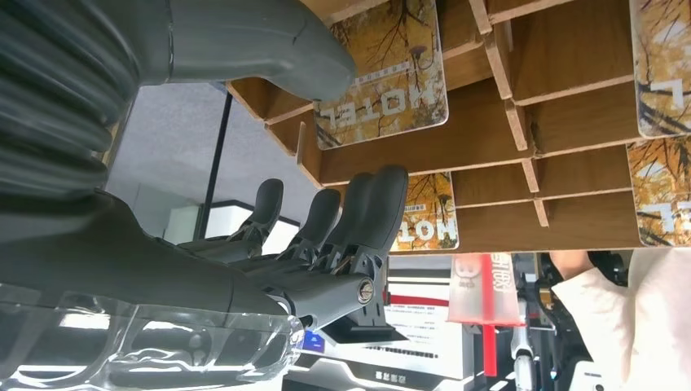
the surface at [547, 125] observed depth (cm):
13.8
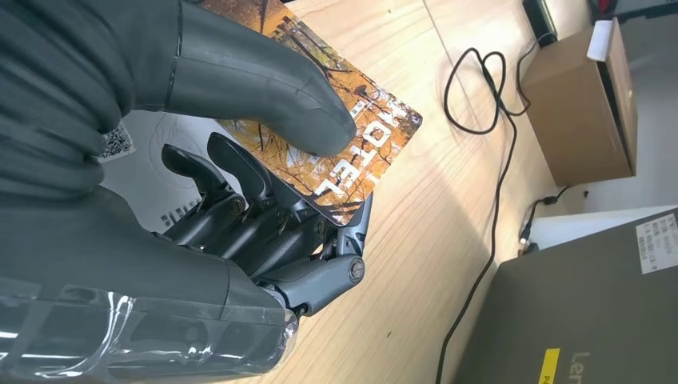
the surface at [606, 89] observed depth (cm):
56.3
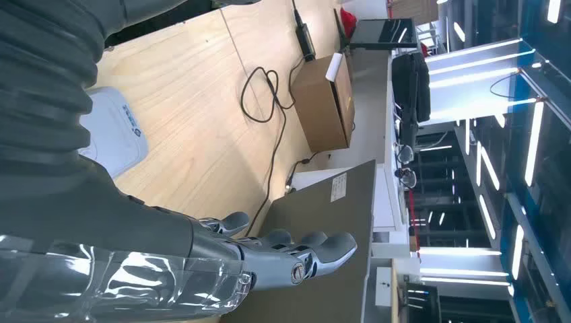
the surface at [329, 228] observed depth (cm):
44.3
